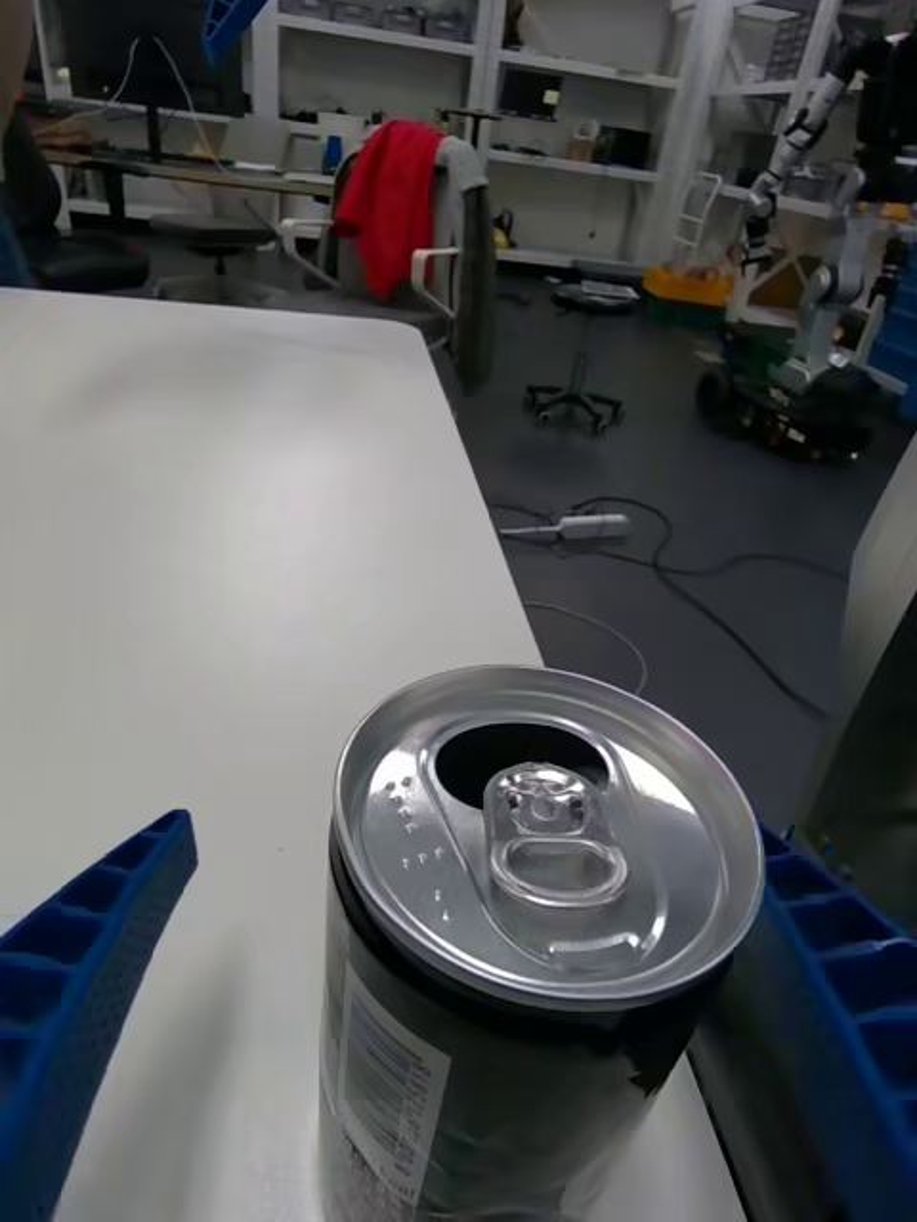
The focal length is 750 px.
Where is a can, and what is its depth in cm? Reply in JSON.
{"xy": [520, 923], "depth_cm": 7.9}
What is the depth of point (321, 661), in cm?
28.0
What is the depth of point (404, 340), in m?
0.69
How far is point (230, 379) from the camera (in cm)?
54.0
